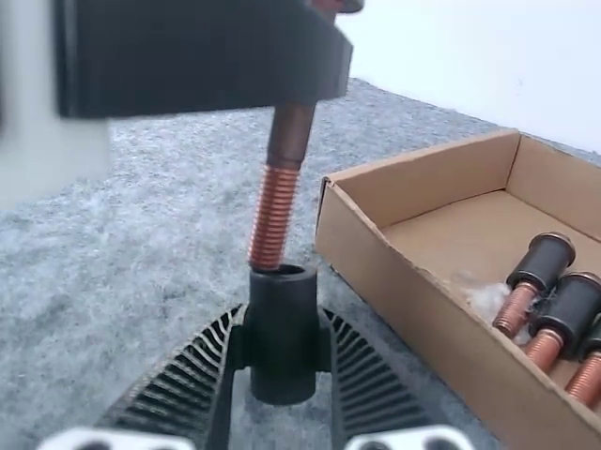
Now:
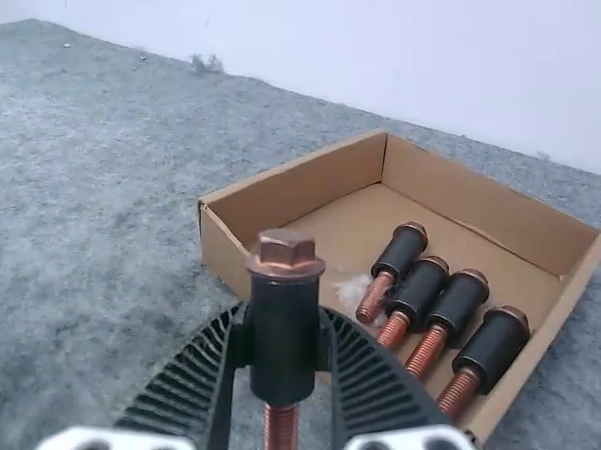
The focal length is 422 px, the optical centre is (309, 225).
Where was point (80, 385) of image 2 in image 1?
hidden
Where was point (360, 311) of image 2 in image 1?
[498, 323]
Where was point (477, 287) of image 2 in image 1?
out of view
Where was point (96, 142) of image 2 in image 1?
[205, 125]
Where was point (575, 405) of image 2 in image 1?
out of view
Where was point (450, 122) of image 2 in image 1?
[579, 135]
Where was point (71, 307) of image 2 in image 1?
[179, 276]
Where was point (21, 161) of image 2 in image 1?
[135, 135]
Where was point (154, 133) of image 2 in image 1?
[261, 121]
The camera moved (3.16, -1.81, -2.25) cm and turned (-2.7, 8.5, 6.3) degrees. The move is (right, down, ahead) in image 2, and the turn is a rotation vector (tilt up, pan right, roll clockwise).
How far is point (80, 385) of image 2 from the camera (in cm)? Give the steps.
Match in image 1: hidden, so can't triangulate
Depth by eye ≈ 17.6 cm
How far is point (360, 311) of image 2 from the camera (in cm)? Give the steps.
Match in image 1: (498, 323)
Lens distortion: small
With the camera's turn undone = (498, 323) rotated by (2.7, -8.5, -6.3) degrees = (434, 281)
Shift in x = 434 - 360 = 74 px
Pixels from centre = 434 - 309 = 125 px
Depth = (focal length · move right - pixels from centre · move ahead) / shift = (422 · 3.16 - 125 · (-2.25)) / 74 = (1333.52 - (-281.25)) / 74 = 1614.77 / 74 = 21.8 cm
